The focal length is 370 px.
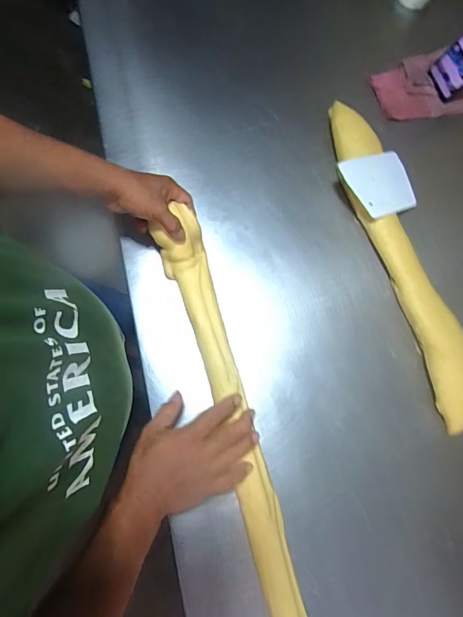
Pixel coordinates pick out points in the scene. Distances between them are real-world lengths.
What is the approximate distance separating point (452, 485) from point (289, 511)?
9.51 inches

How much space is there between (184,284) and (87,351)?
0.840 ft

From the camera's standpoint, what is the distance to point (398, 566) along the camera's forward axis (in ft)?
1.865

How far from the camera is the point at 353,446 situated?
570 mm

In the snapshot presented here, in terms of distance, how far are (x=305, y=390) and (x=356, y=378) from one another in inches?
3.16

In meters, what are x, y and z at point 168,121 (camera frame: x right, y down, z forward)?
(-0.116, -0.344, 0.635)

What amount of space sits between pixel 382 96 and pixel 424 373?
0.508 metres

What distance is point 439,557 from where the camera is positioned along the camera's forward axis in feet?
1.889

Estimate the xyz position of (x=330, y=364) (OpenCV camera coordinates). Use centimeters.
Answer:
(14.7, 7.9, 58.3)

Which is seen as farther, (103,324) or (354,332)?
(354,332)

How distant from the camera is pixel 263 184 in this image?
624mm

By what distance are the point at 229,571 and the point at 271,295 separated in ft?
1.237

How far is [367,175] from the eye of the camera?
582mm

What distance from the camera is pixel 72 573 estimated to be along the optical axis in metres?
0.366

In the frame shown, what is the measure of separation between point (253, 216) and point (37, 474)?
1.563ft

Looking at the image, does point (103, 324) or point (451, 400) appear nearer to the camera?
point (103, 324)

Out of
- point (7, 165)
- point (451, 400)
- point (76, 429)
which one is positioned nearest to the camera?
point (76, 429)

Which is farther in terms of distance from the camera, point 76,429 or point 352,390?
point 352,390

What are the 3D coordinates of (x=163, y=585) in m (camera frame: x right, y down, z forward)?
(-0.211, 0.822, 1.206)

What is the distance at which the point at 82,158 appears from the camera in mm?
414

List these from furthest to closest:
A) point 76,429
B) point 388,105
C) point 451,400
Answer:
point 388,105
point 451,400
point 76,429

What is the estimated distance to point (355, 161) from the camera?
0.583 metres

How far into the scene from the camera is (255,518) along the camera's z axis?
0.515 meters
